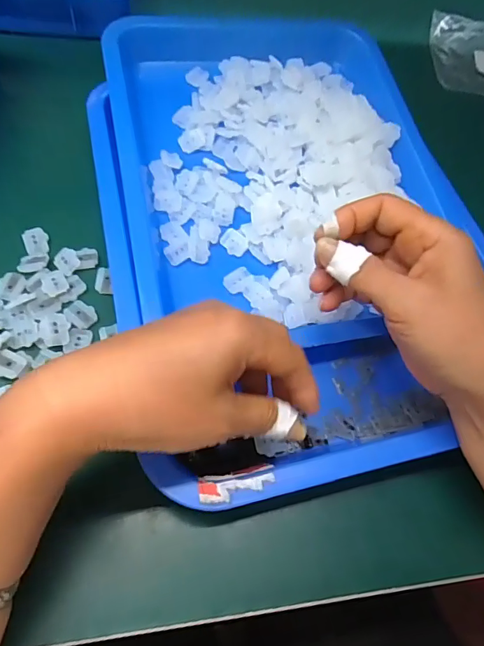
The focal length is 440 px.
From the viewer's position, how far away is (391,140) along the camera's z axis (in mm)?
396

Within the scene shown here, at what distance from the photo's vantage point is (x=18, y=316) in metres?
0.31

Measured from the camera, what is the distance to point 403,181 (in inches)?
15.43

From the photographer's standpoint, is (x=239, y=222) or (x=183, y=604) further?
(x=239, y=222)

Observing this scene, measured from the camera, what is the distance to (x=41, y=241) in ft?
1.13

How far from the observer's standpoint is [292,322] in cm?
32.4

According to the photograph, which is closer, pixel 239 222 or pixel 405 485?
pixel 405 485

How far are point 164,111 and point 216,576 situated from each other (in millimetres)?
370

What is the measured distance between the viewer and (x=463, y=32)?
60.6 cm

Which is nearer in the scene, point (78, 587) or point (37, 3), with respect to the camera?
point (78, 587)

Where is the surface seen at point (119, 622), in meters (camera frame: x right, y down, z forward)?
(-0.066, 0.161, 0.236)

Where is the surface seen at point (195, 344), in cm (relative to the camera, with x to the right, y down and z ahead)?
(-2.0, 1.0, 19.2)

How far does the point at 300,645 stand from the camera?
472 millimetres

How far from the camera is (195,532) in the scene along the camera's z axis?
0.851 feet

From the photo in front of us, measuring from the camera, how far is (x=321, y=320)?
0.32m

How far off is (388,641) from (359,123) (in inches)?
20.51

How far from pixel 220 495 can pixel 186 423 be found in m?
0.07

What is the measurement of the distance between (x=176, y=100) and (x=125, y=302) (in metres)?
0.22

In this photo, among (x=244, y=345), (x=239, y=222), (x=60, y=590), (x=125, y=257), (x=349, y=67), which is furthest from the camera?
(x=349, y=67)

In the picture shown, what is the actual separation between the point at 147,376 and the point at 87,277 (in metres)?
0.18

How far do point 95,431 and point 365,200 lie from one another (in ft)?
0.61

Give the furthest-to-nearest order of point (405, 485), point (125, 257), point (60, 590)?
point (125, 257), point (405, 485), point (60, 590)

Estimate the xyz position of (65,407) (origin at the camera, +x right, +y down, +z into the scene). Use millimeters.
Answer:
(-70, 34, 175)
